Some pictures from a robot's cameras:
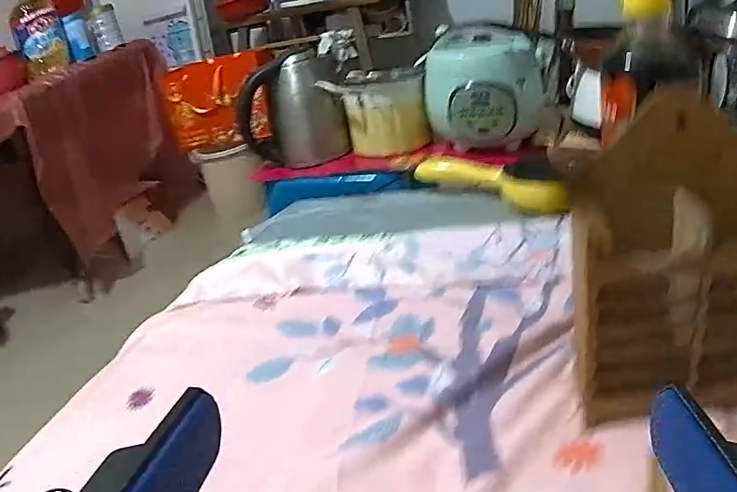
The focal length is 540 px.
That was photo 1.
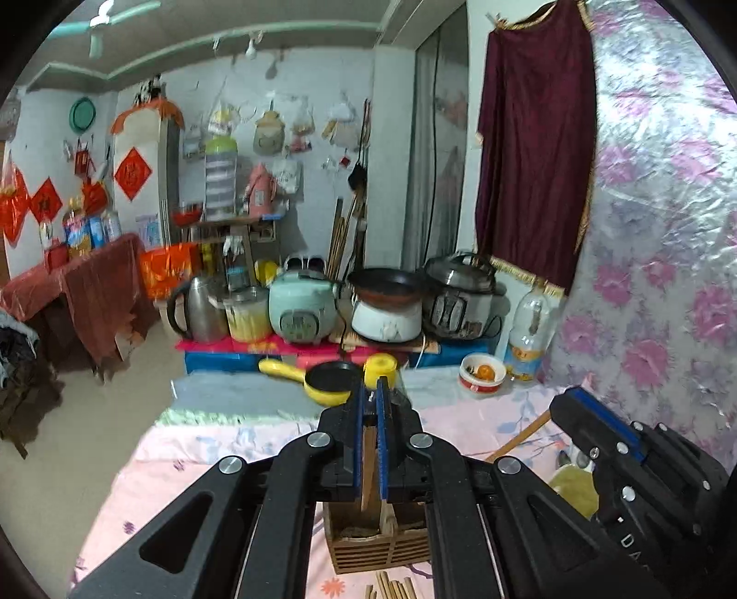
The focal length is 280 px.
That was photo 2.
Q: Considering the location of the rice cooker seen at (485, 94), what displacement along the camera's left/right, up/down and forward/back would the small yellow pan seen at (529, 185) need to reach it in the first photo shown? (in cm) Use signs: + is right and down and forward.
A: -3.6, -17.3, 19.8
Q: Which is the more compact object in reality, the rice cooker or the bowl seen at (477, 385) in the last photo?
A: bowl
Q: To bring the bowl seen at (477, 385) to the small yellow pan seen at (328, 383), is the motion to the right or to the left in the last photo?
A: left
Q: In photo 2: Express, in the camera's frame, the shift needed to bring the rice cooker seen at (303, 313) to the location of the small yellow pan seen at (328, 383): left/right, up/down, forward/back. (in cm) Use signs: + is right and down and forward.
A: 9.6, 16.3, -16.1
